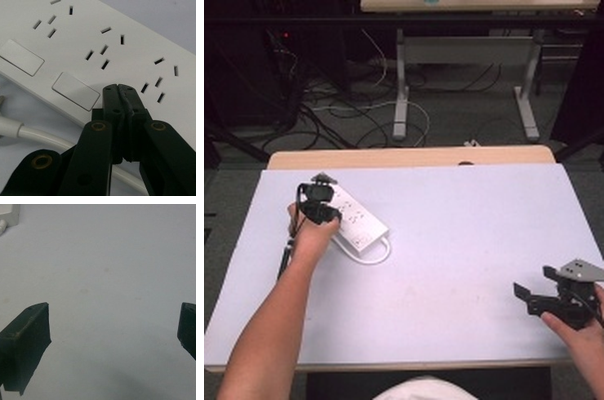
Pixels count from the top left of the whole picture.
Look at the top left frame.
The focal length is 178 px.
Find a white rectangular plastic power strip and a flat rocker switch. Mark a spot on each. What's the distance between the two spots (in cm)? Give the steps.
White rectangular plastic power strip: at (112, 53), depth ≈ 12.3 cm
Flat rocker switch: at (77, 91), depth ≈ 11.5 cm
Offset across the image ≈ 3.5 cm
Depth offset = 12.3 - 11.5 = 0.8 cm
Straight-line distance = √(offset across the image² + depth offset²) = √(3.5² + 0.8²) = 3.6 cm
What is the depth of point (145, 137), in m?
0.075
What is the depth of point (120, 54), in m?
0.123
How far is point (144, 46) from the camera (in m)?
0.126
